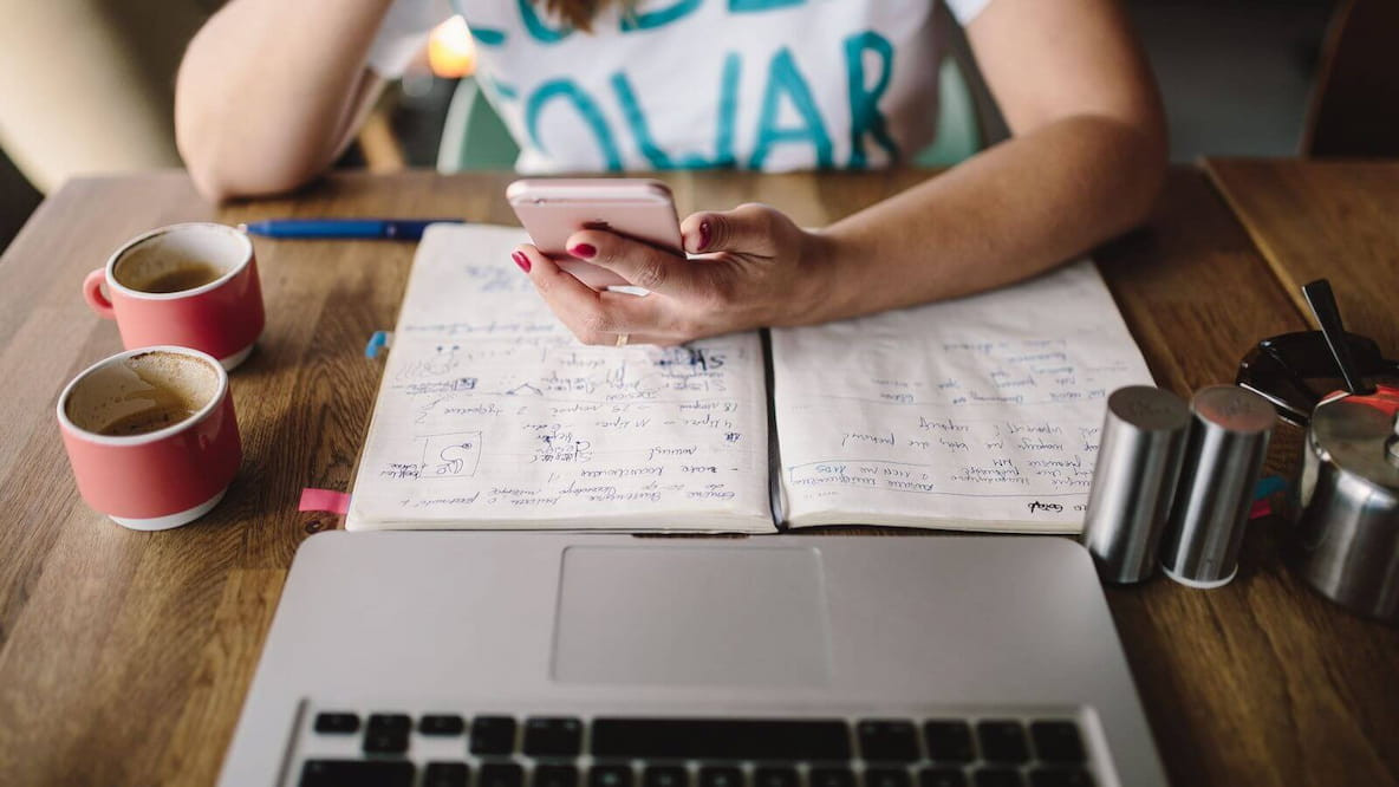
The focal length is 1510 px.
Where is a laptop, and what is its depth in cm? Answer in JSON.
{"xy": [690, 665], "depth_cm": 57.1}
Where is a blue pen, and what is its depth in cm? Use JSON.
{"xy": [346, 227], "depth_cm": 83.3}
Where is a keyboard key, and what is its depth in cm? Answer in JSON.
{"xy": [717, 739], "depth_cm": 54.1}
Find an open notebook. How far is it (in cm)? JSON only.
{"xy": [709, 409], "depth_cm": 69.7}
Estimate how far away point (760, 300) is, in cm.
72.9
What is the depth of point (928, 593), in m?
0.599
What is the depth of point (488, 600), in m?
0.598
